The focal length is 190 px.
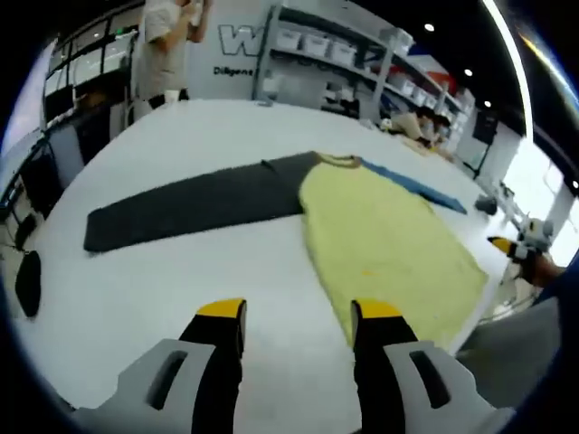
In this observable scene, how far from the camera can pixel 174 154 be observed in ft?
1.071

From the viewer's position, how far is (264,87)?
1732 mm

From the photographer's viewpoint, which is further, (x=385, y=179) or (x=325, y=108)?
(x=325, y=108)

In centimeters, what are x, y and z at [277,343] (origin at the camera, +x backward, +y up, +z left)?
(-13.6, -10.6, 1.4)

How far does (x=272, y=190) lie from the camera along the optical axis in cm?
29.4

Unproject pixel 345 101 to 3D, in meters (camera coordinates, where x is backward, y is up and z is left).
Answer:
(-2.136, 1.503, -0.675)

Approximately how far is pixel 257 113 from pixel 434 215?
2.313 ft

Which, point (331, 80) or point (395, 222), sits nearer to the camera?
point (395, 222)

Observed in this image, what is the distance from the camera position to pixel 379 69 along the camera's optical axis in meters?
2.168

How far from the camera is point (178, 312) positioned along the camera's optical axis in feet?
0.432

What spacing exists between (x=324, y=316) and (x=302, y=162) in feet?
0.993

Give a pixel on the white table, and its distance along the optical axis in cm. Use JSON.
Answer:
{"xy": [163, 289], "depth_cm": 14.2}

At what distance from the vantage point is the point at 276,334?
0.465 feet

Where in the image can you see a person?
(167, 45)

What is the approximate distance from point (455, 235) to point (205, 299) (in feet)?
1.648

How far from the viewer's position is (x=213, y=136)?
423mm

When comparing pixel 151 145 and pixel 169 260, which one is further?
pixel 151 145

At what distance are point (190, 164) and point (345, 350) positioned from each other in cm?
36.3

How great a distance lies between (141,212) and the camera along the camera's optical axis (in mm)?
200
